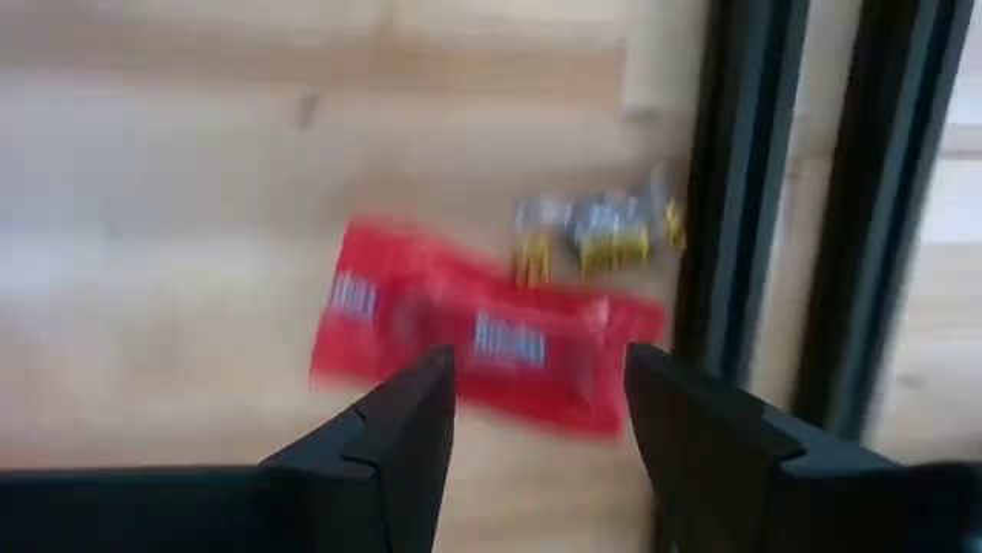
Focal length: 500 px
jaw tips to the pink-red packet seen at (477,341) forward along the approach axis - 5.2 centimetres
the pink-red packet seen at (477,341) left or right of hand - Left
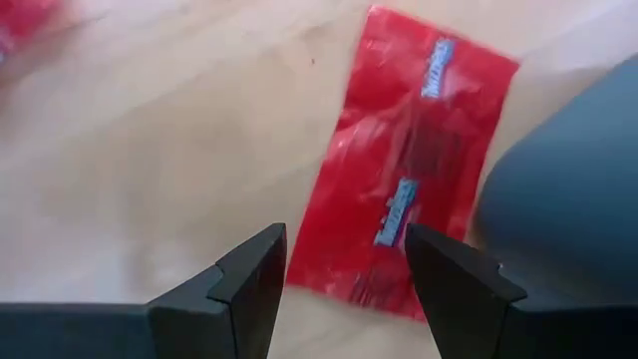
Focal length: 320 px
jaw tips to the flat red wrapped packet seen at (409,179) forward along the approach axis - 2.4 centimetres
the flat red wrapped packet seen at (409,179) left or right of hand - Right
